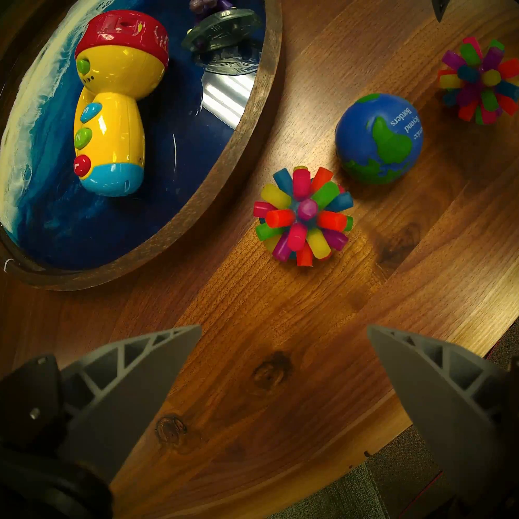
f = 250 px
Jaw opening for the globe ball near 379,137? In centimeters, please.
Approximately 6.0cm.
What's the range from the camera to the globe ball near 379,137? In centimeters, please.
Depth: 15.6cm.
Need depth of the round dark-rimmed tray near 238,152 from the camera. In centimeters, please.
Looks like 18.1cm.
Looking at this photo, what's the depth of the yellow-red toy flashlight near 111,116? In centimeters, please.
I'd say 16.8cm.
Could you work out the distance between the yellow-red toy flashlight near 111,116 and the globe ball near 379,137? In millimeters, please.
Close to 193mm.
